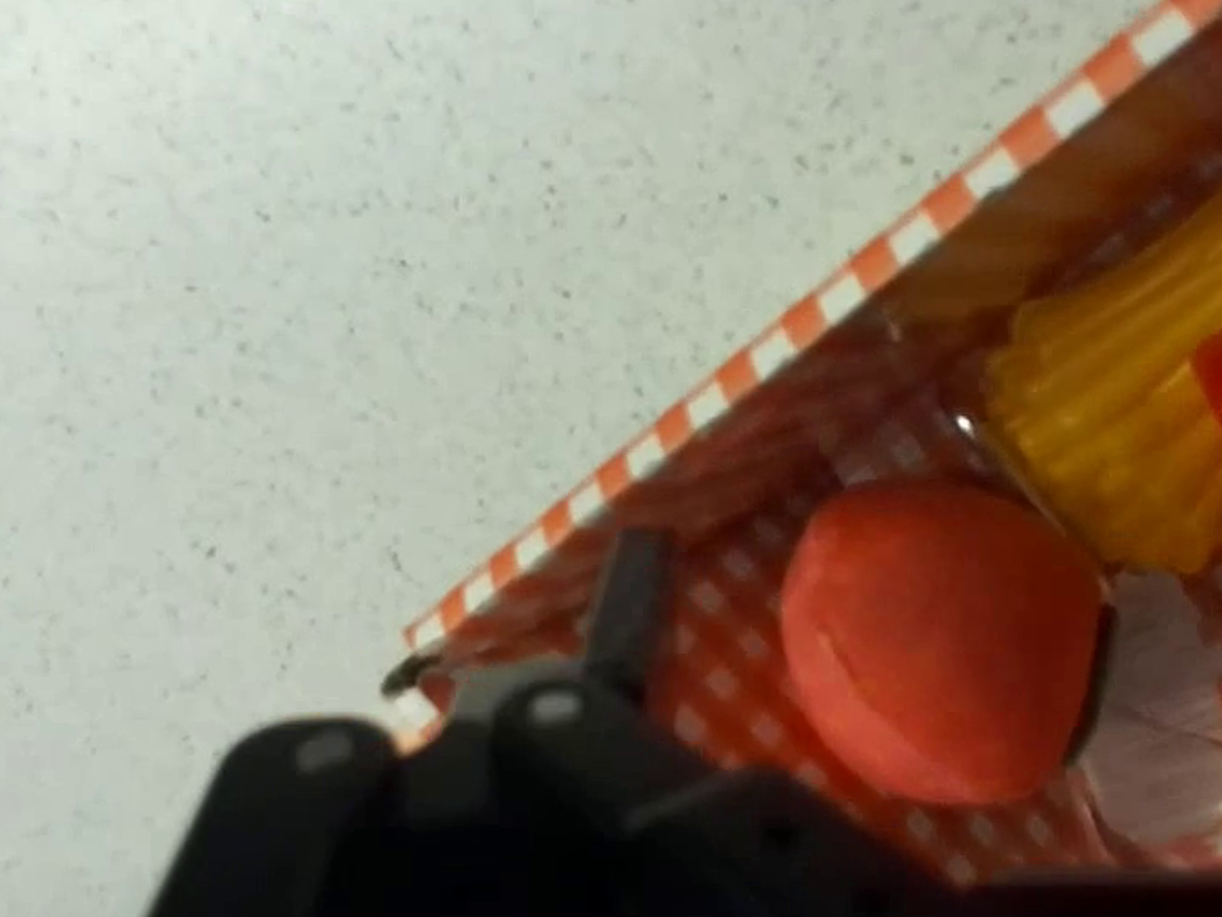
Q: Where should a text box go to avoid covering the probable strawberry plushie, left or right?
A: left
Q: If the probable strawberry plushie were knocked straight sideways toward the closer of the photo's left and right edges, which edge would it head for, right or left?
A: right
